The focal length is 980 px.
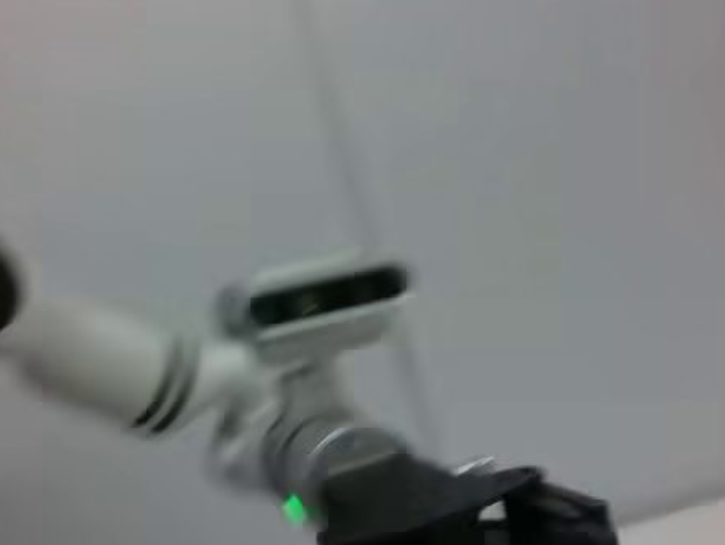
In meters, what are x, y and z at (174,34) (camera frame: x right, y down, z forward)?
(-0.162, -0.205, 0.852)

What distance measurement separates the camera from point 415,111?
888 millimetres

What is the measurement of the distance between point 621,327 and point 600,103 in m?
0.210

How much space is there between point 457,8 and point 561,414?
38.1cm

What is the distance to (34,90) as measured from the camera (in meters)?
0.827

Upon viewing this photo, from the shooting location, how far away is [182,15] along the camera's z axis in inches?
33.63

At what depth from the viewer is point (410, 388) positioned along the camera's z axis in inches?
34.26

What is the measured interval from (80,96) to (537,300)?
437 mm

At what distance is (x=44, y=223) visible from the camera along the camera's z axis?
0.824 meters

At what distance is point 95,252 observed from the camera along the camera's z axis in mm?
831

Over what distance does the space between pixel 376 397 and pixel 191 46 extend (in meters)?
0.346

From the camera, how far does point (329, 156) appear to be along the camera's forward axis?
2.869ft

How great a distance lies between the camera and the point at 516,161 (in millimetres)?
903

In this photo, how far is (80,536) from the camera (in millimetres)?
829

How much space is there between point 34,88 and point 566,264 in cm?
48.9

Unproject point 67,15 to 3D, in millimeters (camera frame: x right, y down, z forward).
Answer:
(-248, -216, 835)

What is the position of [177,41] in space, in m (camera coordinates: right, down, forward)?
(-0.159, -0.199, 0.852)

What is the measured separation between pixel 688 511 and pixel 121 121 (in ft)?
2.019
